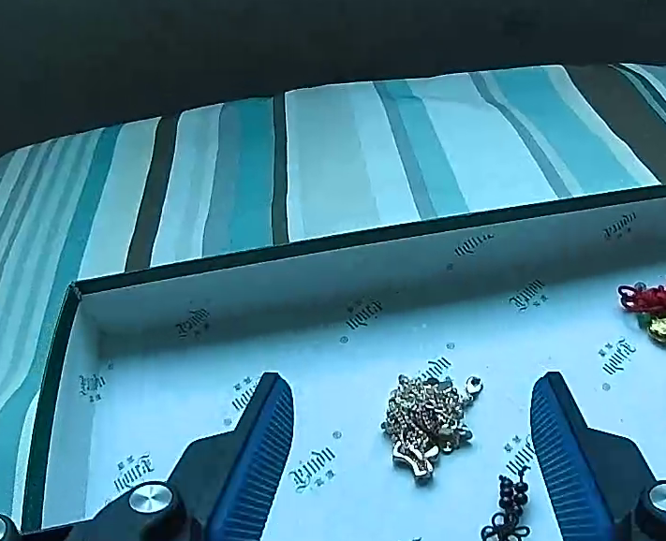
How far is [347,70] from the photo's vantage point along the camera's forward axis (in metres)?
0.647

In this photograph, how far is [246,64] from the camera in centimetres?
62.8

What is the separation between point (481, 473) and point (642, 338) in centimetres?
9.3

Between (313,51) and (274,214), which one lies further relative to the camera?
(313,51)

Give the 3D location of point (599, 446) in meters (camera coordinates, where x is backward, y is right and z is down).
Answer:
(-0.088, 0.044, 0.031)

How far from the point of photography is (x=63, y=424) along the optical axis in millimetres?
207

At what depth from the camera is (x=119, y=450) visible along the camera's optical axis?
0.219 m

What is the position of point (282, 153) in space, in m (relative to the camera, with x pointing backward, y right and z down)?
(-0.361, -0.033, -0.074)

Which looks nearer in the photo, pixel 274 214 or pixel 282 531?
pixel 282 531

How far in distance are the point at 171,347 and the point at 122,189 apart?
164mm

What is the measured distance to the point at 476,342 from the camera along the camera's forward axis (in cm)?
23.3

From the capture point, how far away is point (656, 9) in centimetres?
60.4

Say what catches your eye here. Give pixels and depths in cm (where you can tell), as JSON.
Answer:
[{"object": "shallow box", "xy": [414, 241], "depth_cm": 23.9}, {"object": "gold chain", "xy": [428, 423]}]

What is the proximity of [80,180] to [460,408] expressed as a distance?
0.312 meters

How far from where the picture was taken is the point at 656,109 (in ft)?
1.194

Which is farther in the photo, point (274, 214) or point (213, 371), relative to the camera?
point (274, 214)

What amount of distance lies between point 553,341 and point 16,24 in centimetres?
64.2

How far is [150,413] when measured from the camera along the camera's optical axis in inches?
9.04
